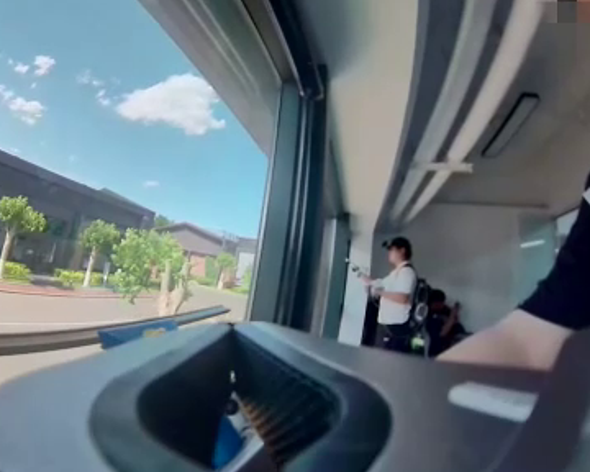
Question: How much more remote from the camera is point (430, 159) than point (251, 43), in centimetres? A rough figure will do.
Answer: Approximately 105 cm.

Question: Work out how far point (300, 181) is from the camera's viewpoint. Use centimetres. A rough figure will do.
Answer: I'd say 56 cm.

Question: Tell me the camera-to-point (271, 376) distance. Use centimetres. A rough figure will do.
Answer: It's about 9 cm away.

